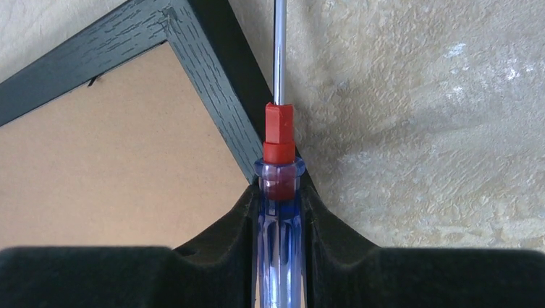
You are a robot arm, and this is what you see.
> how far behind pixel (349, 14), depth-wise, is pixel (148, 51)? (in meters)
My estimate is 0.038 m.
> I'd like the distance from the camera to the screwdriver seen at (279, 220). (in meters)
I'd say 0.122 m.
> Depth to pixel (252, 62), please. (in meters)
Close to 0.140 m.
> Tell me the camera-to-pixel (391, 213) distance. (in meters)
0.162 m or so.
